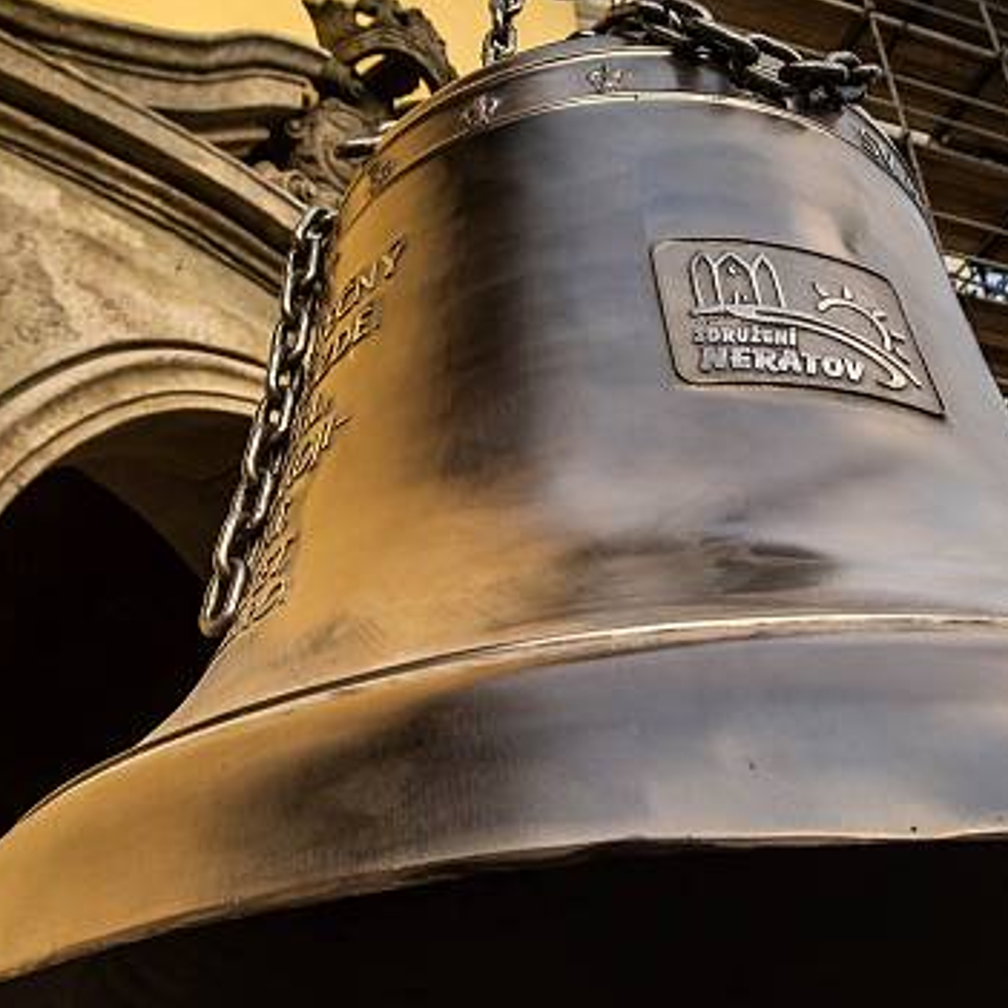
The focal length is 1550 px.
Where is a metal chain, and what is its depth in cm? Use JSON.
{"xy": [268, 420], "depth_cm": 124.7}
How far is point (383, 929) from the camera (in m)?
1.16
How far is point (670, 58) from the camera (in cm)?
124.0
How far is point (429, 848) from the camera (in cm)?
64.9
